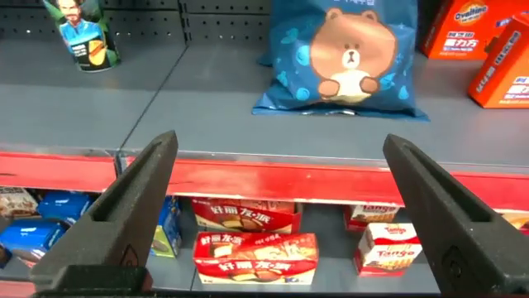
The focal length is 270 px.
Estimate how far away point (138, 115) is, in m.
0.342
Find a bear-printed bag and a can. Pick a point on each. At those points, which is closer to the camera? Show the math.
Bear-printed bag: pixel (339, 56), depth: about 29.6 cm
Can: pixel (78, 16), depth: about 36.9 cm
Comparison: 29.6 < 36.9
Answer: bear-printed bag
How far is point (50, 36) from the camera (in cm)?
50.7
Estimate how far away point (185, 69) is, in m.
0.429
